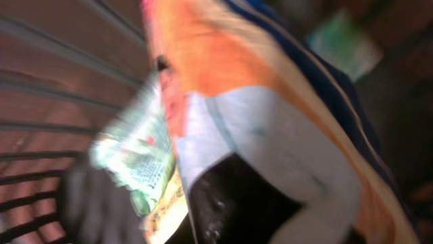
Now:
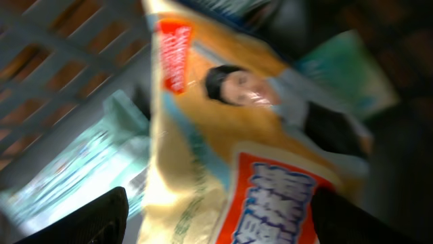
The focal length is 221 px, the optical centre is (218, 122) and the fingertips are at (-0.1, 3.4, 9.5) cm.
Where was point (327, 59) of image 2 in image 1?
[330, 37]
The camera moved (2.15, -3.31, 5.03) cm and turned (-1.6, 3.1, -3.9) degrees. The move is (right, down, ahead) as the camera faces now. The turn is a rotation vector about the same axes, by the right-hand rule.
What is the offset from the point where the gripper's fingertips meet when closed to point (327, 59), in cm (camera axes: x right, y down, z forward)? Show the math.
In image 1: (330, 37)
Lens distortion: small, but there's too little parallax to triangulate reliably
Estimated depth: about 13.6 cm
Right of the camera = (x - centre x) * depth / focal length = (327 - 218) * 13.6 / 221 = 6.7 cm
Down from the camera = (y - centre y) * depth / focal length = (59 - 122) * 13.6 / 221 = -3.9 cm
Offset = (right, down, depth) - fingertips = (6.7, -3.9, 13.6) - (-0.1, 3.4, 9.5) = (6.8, -7.3, 4.1) cm
Between the fingers? no
